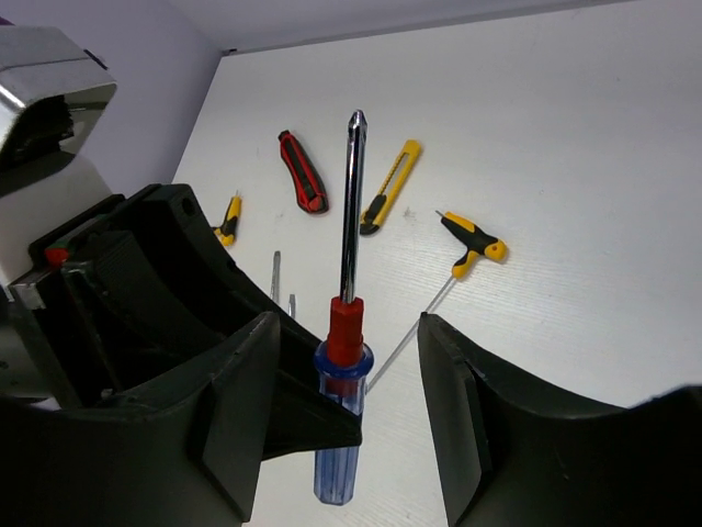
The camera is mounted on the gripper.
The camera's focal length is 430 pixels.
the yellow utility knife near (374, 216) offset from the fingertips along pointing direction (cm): 28.8
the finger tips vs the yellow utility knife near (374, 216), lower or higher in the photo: lower
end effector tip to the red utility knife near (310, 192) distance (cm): 42.5
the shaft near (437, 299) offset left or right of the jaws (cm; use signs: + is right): 9.1
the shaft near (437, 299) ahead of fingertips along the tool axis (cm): 18.1
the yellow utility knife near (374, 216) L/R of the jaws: right
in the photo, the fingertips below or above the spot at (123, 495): above
